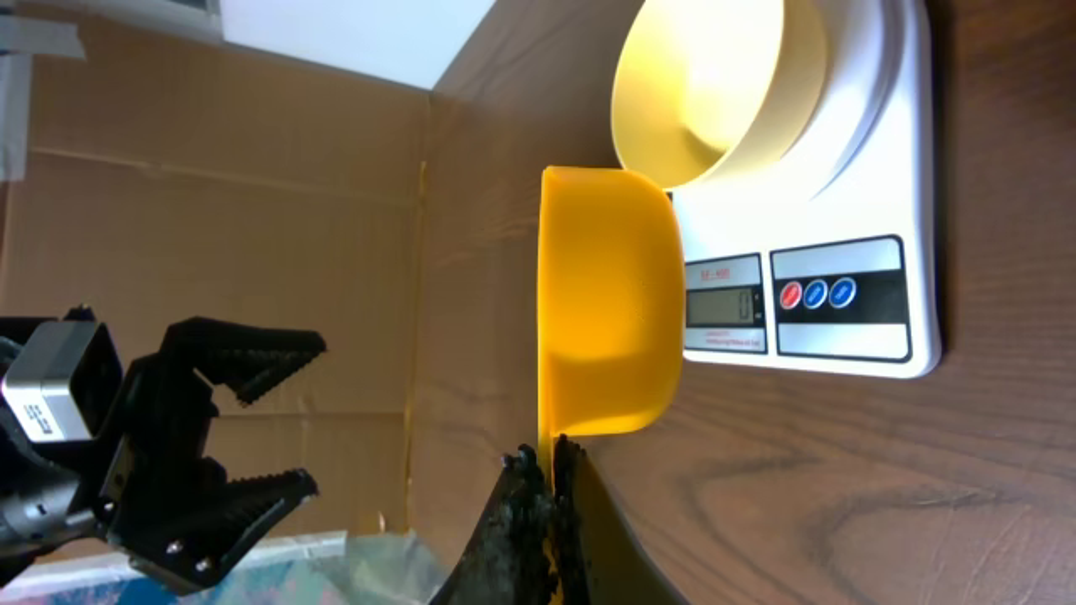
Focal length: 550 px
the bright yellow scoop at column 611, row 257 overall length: 5.3 centimeters
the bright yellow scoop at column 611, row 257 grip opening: 2.8 centimeters
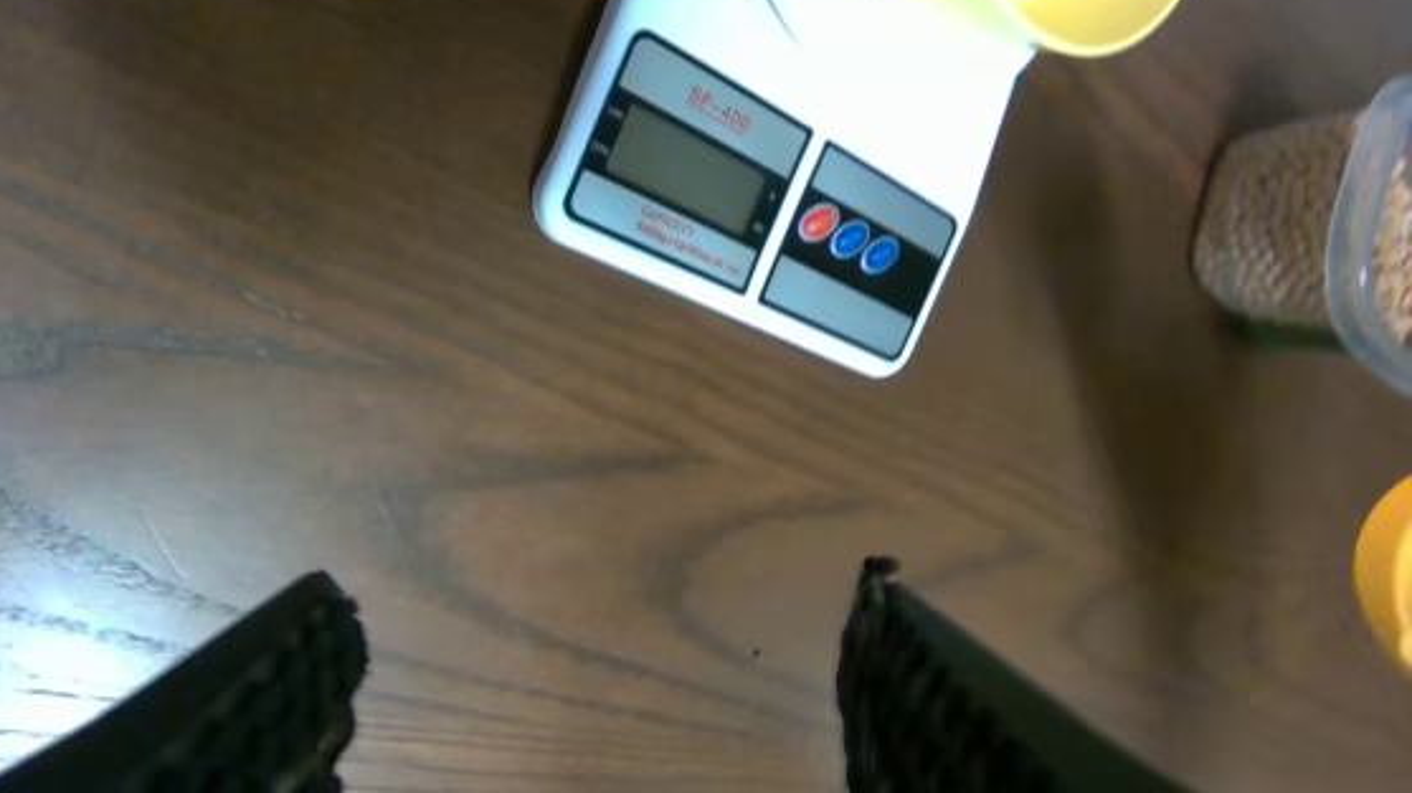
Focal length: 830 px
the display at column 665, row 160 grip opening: 2.0 centimeters
